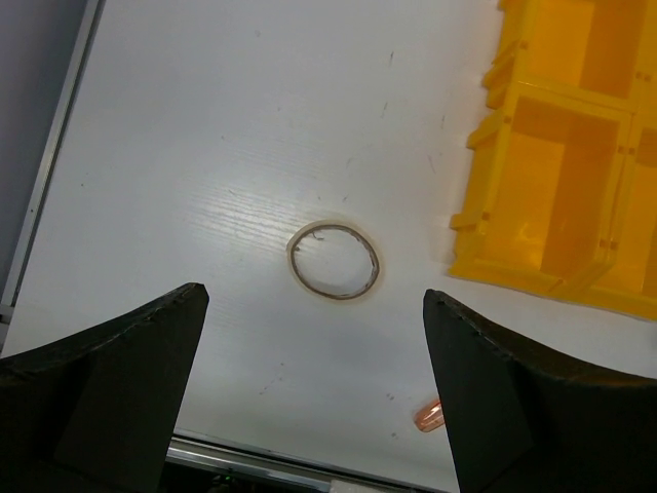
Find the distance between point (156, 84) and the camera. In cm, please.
41.0 centimeters.

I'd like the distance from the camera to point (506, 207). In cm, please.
43.1 centimeters.

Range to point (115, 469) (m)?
0.090 meters.

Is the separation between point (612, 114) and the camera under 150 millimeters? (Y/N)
N.

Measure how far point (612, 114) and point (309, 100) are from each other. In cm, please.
28.6 centimeters.

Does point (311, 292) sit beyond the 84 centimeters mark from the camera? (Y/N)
N.

